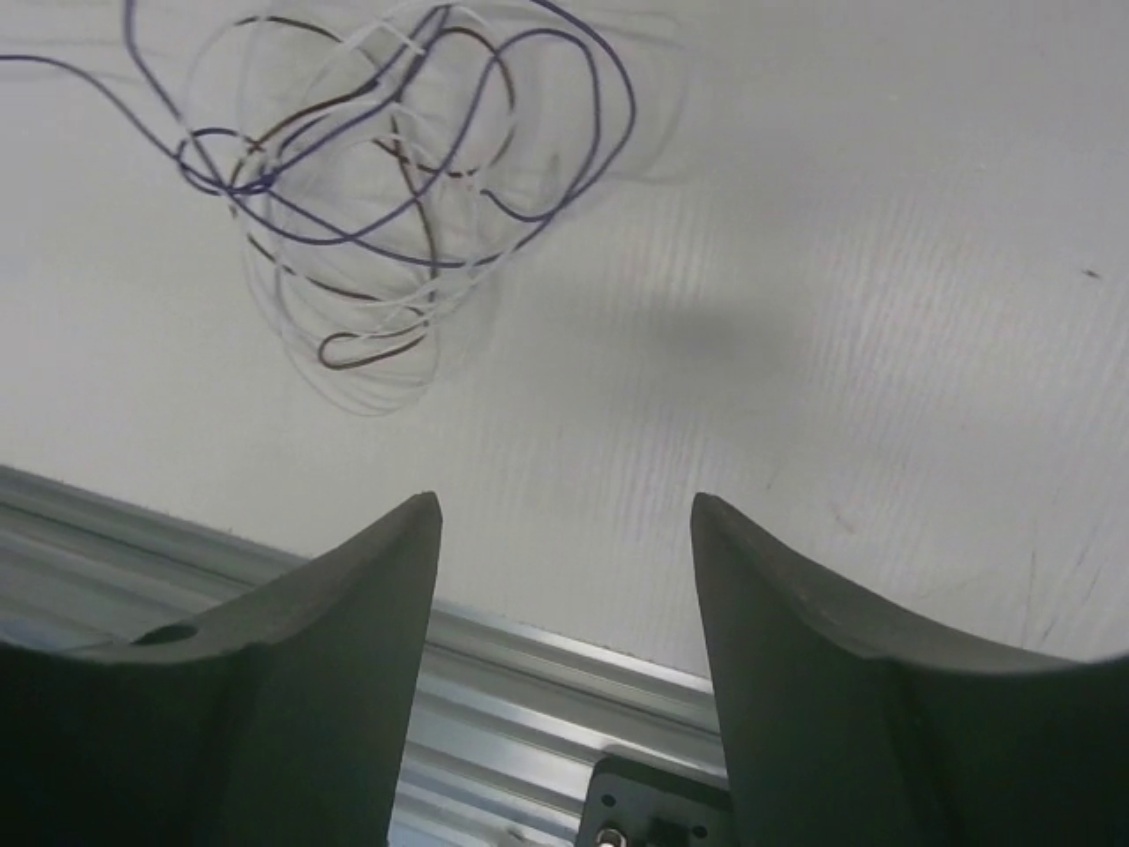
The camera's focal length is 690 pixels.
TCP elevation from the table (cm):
13.2
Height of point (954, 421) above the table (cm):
0.0
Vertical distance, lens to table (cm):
27.0
